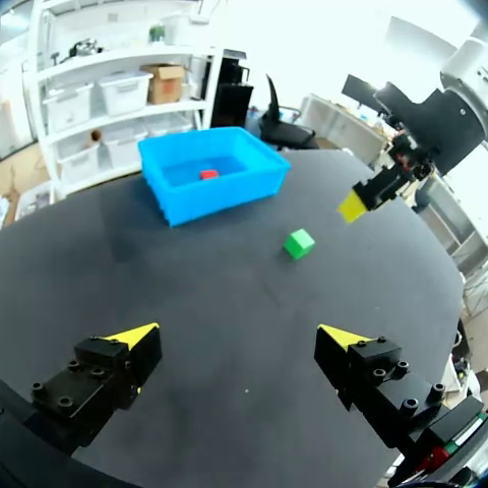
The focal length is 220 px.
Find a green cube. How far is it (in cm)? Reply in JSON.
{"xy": [299, 243], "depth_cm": 30.3}
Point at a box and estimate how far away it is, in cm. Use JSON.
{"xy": [209, 199], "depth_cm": 31.2}
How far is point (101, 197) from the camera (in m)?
0.317
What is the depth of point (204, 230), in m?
0.317
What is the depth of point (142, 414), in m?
0.155
